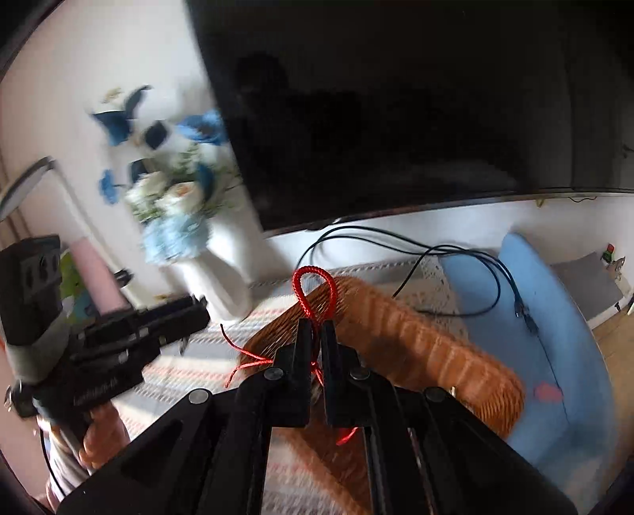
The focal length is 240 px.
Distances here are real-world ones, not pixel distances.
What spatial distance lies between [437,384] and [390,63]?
0.34m

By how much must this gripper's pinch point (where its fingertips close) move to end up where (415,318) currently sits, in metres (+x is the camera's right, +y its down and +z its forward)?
(0.111, 0.026, 0.126)

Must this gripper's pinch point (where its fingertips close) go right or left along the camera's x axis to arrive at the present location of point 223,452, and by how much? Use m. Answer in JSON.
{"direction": "left", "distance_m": 0.025}

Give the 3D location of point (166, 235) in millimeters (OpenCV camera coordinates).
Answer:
(-196, -36, 272)

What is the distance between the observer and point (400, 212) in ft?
0.84

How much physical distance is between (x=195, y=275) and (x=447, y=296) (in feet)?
1.27

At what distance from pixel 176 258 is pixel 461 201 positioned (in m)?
0.37

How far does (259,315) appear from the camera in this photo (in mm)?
411

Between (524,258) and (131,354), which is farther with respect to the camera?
(524,258)

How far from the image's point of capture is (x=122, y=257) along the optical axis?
468 mm

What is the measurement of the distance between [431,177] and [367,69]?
0.13 m

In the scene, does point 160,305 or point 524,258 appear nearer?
point 160,305

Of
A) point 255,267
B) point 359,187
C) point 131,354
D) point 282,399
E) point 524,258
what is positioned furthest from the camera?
point 255,267

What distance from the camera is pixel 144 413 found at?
11.05 inches

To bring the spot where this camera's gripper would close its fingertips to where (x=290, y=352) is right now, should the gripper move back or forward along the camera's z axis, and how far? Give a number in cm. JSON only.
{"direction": "back", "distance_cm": 3.5}

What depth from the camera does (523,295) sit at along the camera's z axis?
0.904 feet

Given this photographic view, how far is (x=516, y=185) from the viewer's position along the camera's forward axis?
0.21 metres

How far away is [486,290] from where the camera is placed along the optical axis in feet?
1.06

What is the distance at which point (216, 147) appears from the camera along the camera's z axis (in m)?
0.31

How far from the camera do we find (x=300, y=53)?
0.528ft

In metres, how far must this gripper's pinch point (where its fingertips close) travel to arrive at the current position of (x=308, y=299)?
0.19

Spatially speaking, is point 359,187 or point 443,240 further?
point 443,240

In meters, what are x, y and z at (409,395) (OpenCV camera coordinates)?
(0.031, 0.044, 0.069)

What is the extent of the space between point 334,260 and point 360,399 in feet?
1.22

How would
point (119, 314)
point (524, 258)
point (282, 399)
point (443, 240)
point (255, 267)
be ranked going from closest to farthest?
point (282, 399) → point (119, 314) → point (524, 258) → point (443, 240) → point (255, 267)

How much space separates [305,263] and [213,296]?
0.575 feet

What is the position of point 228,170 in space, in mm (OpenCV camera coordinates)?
(-130, -137, 326)
